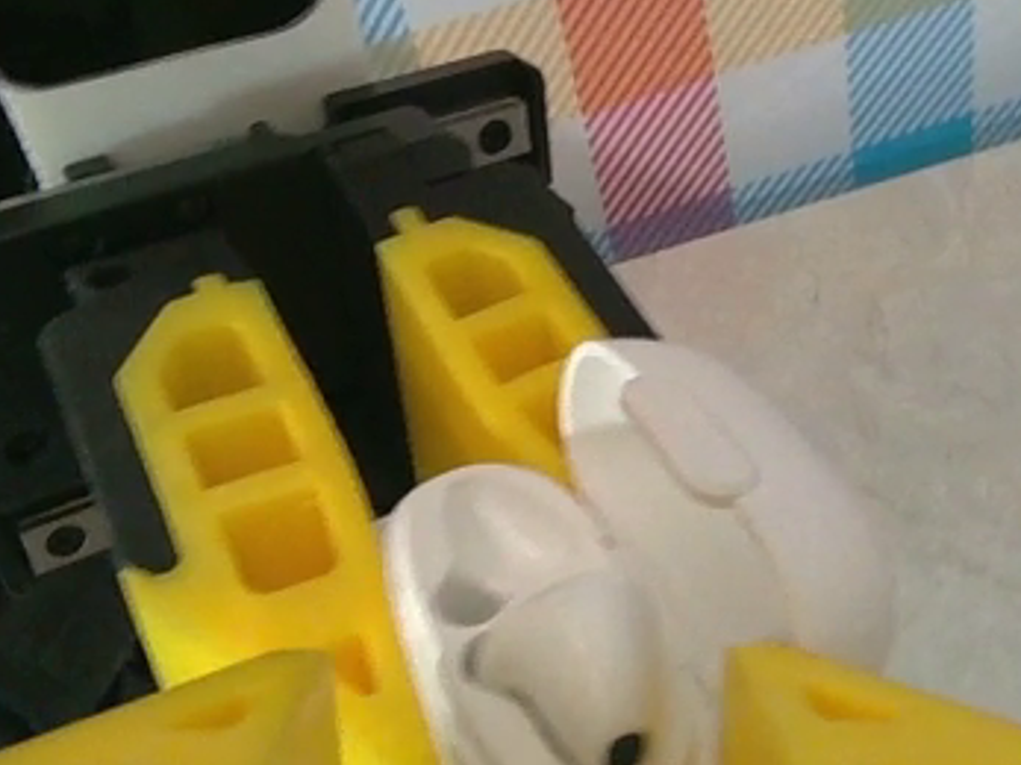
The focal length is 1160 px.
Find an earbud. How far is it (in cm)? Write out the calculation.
Pixel: (578, 654)
Edges: (520, 601), (661, 726)
Size in the image = sqrt((661 - 520)^2 + (726 - 601)^2) = 188 px
Physical size ≈ 1.7 cm
Distance = focal length * physical size / size in the image = 1160 * 1.7 / 188 = 10.5 cm
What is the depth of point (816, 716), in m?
0.077
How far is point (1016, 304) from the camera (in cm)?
61.3
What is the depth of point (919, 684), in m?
0.459
